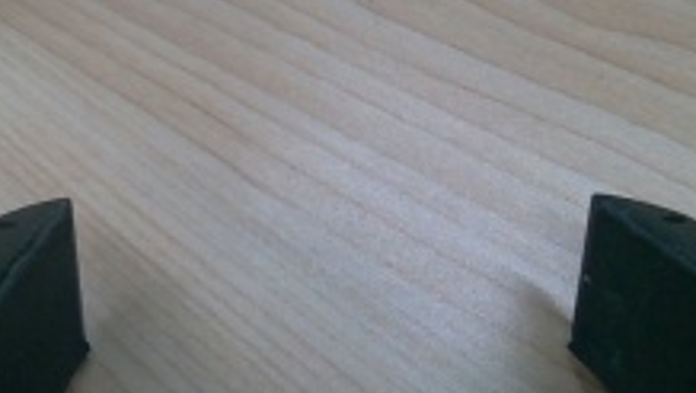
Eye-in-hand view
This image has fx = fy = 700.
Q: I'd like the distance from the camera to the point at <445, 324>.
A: The distance from the camera to the point at <445, 324> is 11.3 cm.
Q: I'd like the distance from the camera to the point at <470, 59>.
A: The distance from the camera to the point at <470, 59> is 13.9 cm.
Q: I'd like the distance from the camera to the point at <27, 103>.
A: The distance from the camera to the point at <27, 103> is 12.5 cm.
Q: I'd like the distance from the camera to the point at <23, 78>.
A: The distance from the camera to the point at <23, 78> is 12.8 cm.
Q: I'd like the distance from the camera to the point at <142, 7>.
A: The distance from the camera to the point at <142, 7> is 13.8 cm.
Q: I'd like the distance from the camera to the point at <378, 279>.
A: The distance from the camera to the point at <378, 279> is 11.5 cm.
